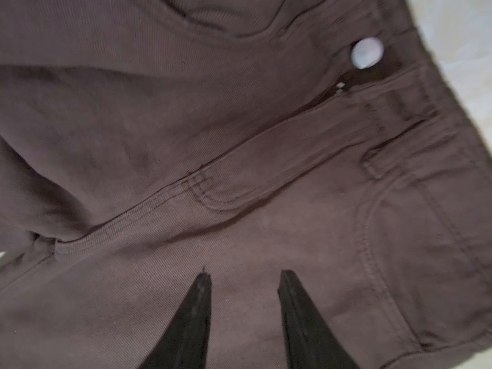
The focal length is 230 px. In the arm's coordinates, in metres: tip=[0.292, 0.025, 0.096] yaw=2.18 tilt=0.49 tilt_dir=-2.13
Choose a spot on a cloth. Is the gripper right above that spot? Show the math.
Cloth: pixel (165, 146)
Spot straight below the gripper: (264, 233)
Gap right in the image ≈ -0.078 m
Gap up in the image ≈ 0.061 m
Image right, in the arm's axes = (cos(yaw), sin(yaw)) = (cos(2.18), sin(2.18)) = (-0.572, 0.820)
Image up, in the arm's axes = (-sin(yaw), cos(yaw)) = (-0.820, -0.572)
Move = gap right × image right + gap up × image up = -0.078 × (-0.572, 0.820) + 0.061 × (-0.820, -0.572) = (-0.005, -0.099) m
New position = tip + move = (0.292, 0.025) + (-0.005, -0.099) = (0.287, -0.074) m
Length of the move = √((-0.005)² + (-0.099)²) = 0.099 m
Lined up (within 0.02 m)? 0.099 ≥ 0.02, so no
